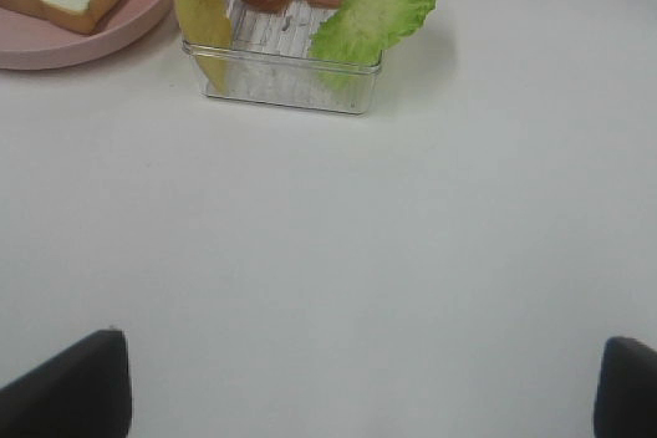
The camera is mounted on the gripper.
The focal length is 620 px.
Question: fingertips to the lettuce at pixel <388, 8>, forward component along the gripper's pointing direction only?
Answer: 35 cm

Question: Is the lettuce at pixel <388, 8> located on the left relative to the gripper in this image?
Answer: No

